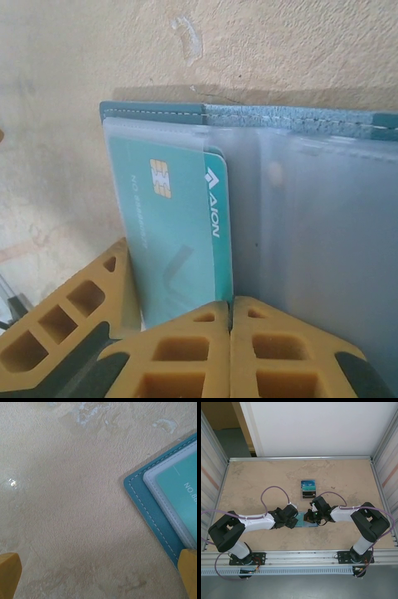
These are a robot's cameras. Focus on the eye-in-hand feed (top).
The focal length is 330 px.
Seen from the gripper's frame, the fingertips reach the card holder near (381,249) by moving 0.030 m to the right, 0.034 m up and 0.014 m back.
